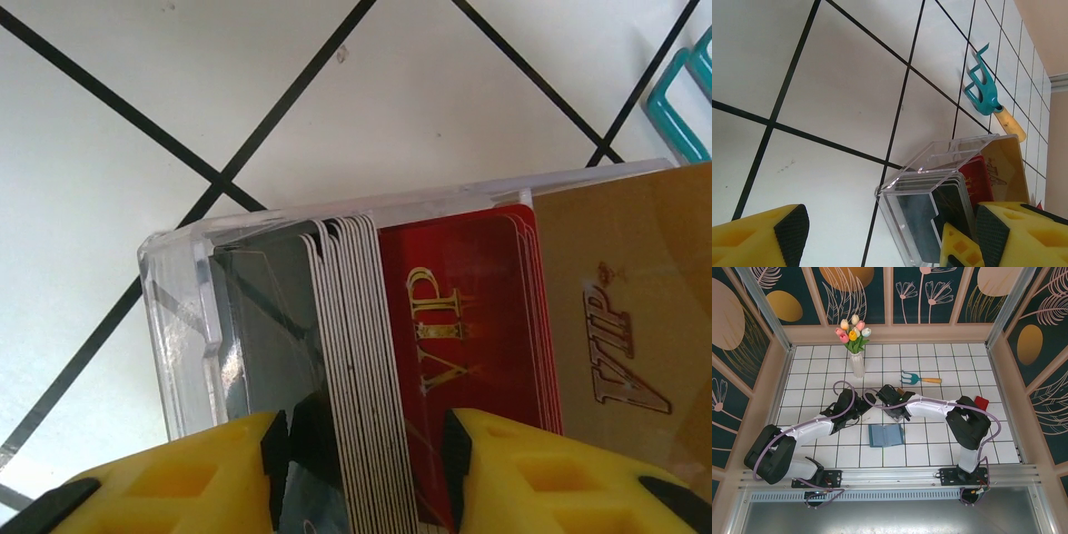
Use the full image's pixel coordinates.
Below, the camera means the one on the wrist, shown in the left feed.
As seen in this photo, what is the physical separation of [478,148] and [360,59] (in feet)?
0.16

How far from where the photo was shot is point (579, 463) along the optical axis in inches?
2.68

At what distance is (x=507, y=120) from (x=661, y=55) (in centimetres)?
7.9

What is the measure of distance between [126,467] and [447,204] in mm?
117

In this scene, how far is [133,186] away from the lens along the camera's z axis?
122 mm

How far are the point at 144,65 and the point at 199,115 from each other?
0.77 inches

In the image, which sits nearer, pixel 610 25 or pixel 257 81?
pixel 257 81

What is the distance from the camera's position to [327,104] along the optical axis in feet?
0.45

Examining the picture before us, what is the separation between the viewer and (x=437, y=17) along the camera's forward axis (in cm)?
14.8

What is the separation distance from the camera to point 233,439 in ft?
0.25

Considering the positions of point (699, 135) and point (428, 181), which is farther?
point (699, 135)

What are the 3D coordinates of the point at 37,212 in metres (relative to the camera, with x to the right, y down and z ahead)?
(-0.085, -0.016, 0.116)

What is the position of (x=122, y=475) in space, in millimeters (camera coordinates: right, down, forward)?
(-35, 31, 66)

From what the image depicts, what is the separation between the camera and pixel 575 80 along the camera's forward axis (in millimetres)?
163

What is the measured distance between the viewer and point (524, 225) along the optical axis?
0.09 metres

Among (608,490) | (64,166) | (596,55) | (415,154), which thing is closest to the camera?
(608,490)

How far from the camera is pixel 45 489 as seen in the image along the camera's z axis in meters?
0.12
